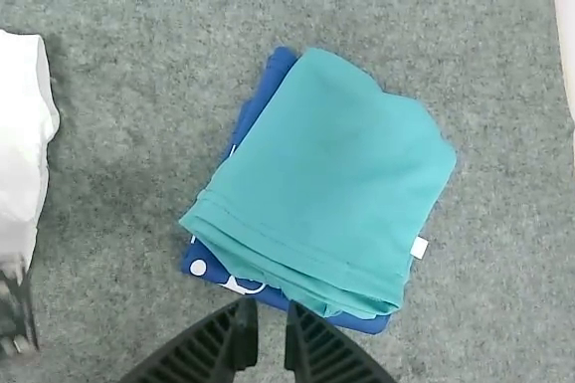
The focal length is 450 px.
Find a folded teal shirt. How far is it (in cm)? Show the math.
Position in the image: (333, 199)
Opposite edges: (273, 305), (367, 74)
Apparent span = √((367 - 273)² + (305 - 74)²) = 249 px
True span ≈ 17.1 cm
Depth = focal length × true span / apparent span = 450 × 17.1 / 249 = 30.9 cm
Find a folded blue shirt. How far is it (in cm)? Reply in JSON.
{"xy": [206, 263], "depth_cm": 28.9}
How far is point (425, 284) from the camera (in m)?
0.36
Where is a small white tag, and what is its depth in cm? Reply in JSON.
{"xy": [418, 248], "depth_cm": 30.9}
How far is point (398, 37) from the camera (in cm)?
36.5
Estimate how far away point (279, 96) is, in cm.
29.5
